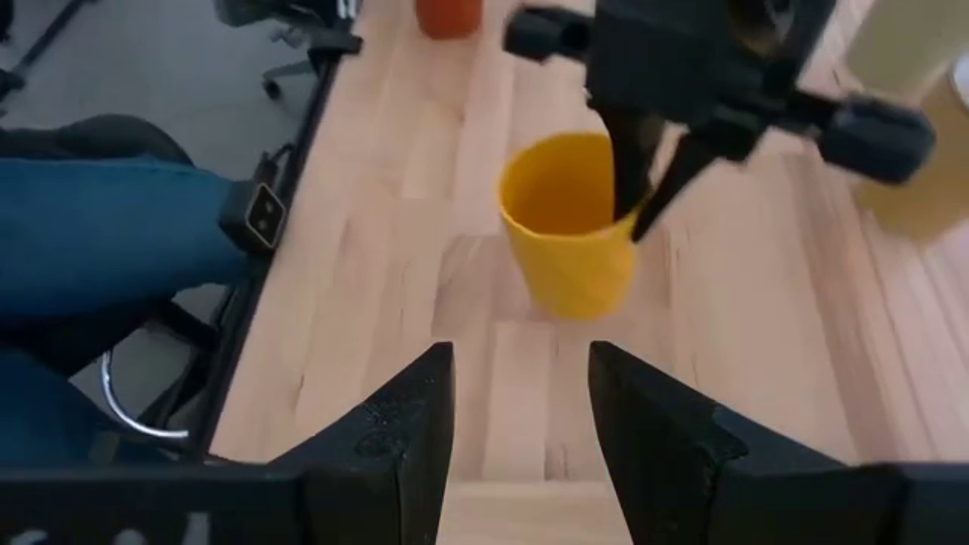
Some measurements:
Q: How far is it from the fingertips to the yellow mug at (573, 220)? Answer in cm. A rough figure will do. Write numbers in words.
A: twenty-four centimetres
